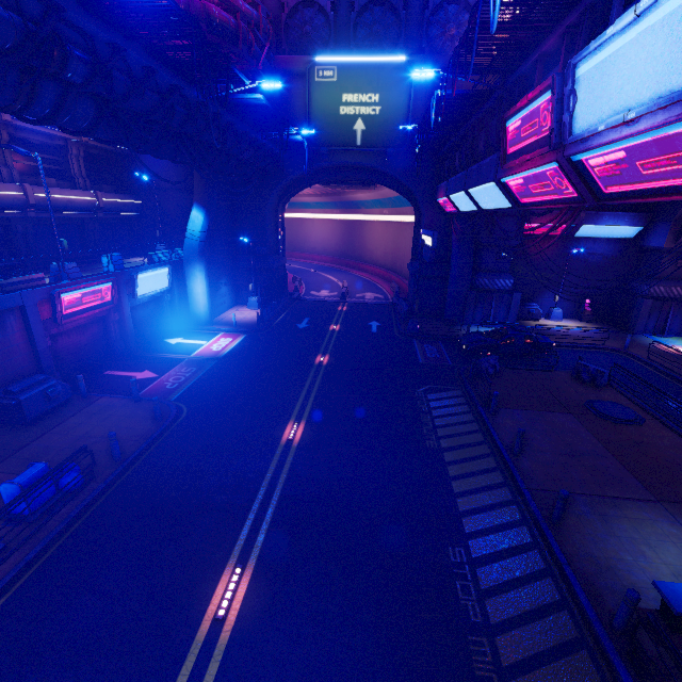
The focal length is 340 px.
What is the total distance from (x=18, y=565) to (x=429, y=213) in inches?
1140

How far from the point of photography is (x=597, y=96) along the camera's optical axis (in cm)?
654

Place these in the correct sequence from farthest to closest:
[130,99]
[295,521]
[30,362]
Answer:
[30,362], [130,99], [295,521]

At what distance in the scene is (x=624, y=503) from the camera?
33.6 ft

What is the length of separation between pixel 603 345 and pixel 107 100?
1174 inches

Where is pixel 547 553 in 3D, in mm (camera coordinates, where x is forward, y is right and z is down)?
(8836, 5343, 5509)

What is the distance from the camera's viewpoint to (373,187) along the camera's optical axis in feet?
110

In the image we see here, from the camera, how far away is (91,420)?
1348cm

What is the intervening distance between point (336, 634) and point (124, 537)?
595 centimetres

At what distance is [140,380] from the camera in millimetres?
17141

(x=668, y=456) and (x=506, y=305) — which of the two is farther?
(x=506, y=305)

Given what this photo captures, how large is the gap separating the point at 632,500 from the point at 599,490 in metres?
0.84

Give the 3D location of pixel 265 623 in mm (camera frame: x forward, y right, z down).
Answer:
(7125, -1570, 5912)

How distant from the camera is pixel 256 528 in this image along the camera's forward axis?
366 inches

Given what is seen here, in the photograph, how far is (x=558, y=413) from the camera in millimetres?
14969

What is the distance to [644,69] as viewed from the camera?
212 inches

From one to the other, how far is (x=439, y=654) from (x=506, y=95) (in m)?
16.3

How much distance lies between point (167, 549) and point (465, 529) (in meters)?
7.87

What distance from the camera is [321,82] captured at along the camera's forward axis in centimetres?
2470

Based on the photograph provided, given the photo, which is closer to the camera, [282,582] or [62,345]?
[282,582]

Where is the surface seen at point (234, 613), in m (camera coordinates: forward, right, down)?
(7.30, -2.27, 5.83)

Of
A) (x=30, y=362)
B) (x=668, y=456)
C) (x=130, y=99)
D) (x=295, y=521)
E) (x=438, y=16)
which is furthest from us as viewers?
(x=438, y=16)

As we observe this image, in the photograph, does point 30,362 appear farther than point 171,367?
No
